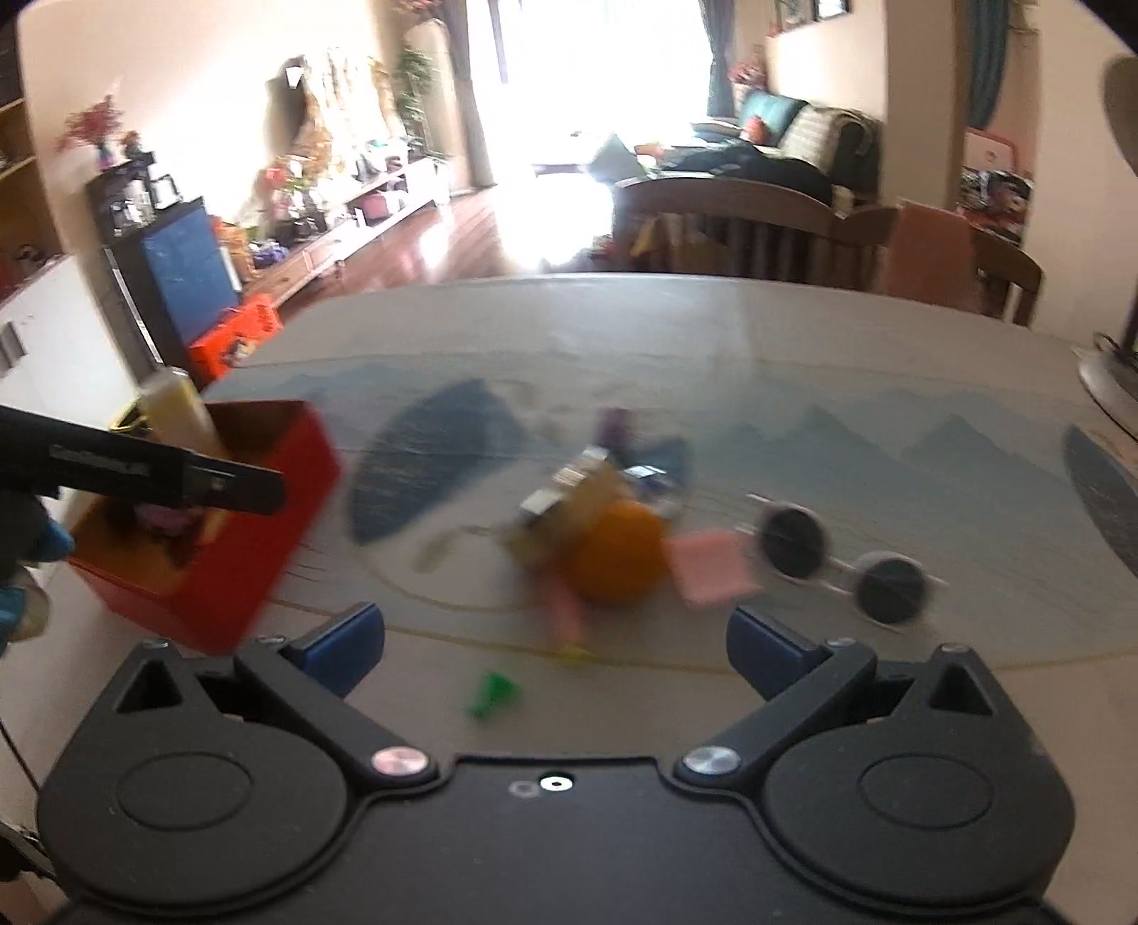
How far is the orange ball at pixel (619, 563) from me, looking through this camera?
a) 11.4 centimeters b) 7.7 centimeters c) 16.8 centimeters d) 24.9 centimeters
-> d)
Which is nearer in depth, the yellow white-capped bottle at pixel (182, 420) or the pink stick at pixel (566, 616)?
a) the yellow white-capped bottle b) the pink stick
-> b)
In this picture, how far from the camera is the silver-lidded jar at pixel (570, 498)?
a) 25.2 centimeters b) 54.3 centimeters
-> a)
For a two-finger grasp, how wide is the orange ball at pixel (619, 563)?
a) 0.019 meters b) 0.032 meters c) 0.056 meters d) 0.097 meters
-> c)
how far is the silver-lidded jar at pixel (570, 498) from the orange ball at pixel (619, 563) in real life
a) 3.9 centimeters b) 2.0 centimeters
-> a)
